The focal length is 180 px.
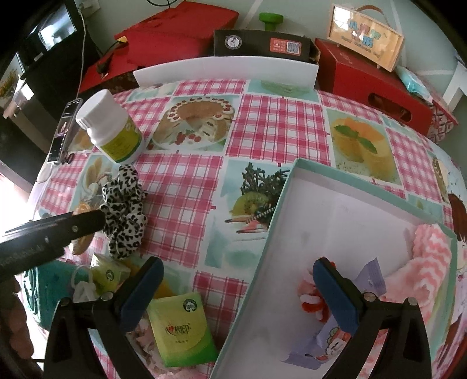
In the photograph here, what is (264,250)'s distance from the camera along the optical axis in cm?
12.9

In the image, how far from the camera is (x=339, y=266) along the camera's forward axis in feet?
0.454

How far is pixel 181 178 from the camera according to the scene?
0.190m

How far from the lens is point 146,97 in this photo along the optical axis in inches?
10.17

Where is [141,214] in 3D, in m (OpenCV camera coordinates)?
(-0.092, 0.009, 0.157)

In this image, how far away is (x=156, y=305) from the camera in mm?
114

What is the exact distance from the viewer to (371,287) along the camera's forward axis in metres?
0.095

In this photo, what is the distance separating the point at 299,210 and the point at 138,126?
25.8 cm

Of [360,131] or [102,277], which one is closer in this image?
[102,277]

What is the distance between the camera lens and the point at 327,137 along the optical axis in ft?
0.641

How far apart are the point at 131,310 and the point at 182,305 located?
0.062 m

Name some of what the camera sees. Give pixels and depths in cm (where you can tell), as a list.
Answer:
- black box [263,44]
- pink chevron fuzzy cloth [429,262]
- teal box [292,187]
- white bottle [112,131]: 15.1 cm
- white tray [320,223]: 15.5 cm
- leopard-print scrunchie [124,210]: 15.6 cm

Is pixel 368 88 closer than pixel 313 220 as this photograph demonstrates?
No

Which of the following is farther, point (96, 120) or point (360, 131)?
point (360, 131)

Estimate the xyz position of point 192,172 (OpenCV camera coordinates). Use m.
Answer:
(-0.049, -0.037, 0.191)

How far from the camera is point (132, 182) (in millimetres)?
147

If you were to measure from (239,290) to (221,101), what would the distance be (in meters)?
0.243

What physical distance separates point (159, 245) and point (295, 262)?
0.128 m
